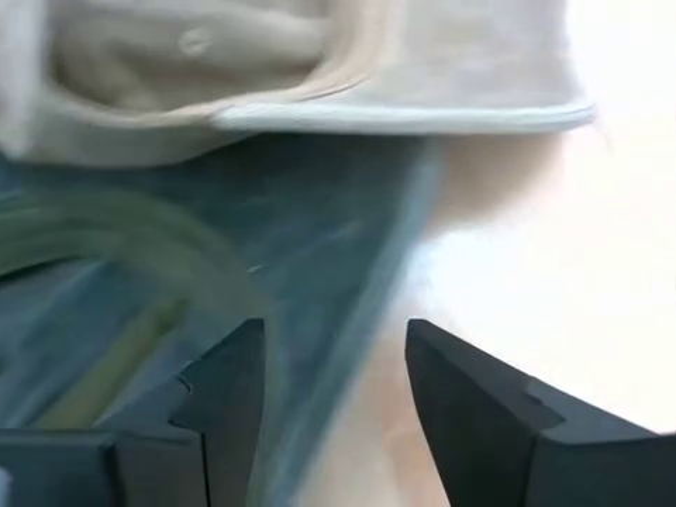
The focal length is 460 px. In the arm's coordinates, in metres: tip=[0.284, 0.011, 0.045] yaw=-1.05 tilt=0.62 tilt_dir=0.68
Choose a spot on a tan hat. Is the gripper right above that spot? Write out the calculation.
Tan hat: at (104, 83)
Going straight down, the gripper lands at: (340, 347)
Offset right in the image ≈ -0.078 m
Offset up in the image ≈ 0.086 m
Image right, in the arm's axes = (cos(yaw), sin(yaw)) = (cos(-1.05), sin(-1.05)) = (0.498, -0.867)
Image up, in the arm's axes = (-sin(yaw), cos(yaw)) = (0.867, 0.498)
Move = offset right × image right + offset up × image up = -0.078 × (0.498, -0.867) + 0.086 × (0.867, 0.498) = (0.036, 0.110) m
Target = tip + move = (0.284, 0.011) + (0.036, 0.110) = (0.320, 0.121) m
Distance to move = √(0.036² + 0.110²) = 0.116 m
Lined up (within 0.02 m)? 0.116 ≥ 0.02, so no
